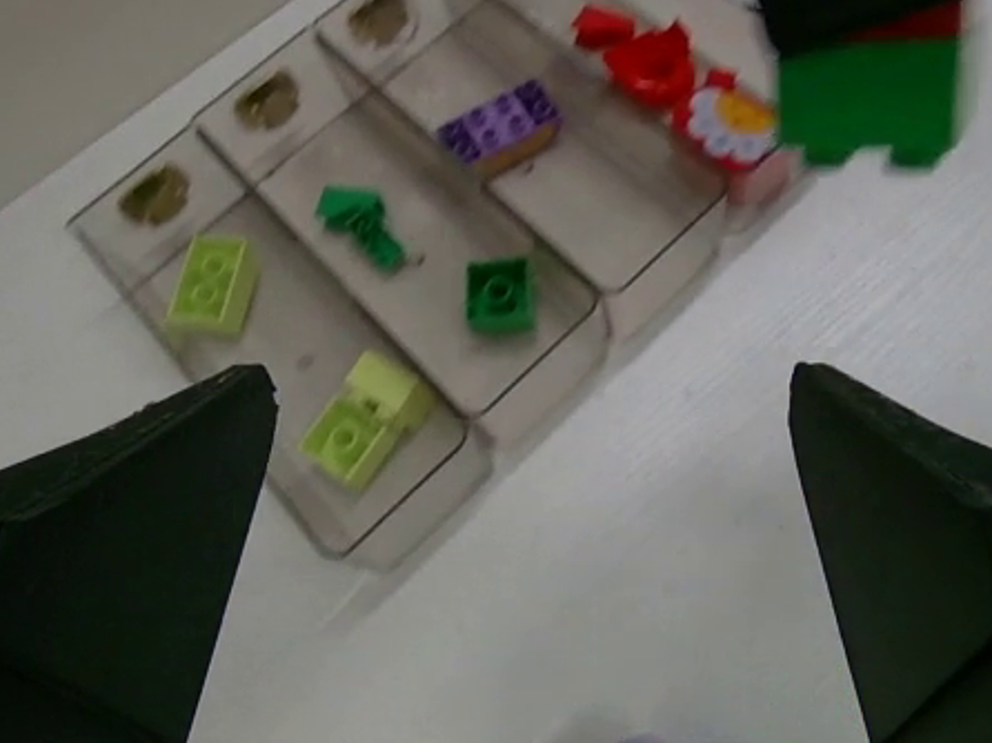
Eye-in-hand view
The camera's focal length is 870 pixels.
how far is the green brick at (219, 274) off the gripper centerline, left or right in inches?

The lateral move that lines the hand up with the green brick at (219, 274) is 6.7 inches to the left.

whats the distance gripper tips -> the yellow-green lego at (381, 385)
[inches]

Distance from the claw tips to the yellow-green lego at (381, 385) is estimated at 10.5 inches.

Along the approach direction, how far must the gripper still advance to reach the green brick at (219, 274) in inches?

The forward distance from the fingertips along the gripper's pointing direction to the green brick at (219, 274) is 8.3 inches.

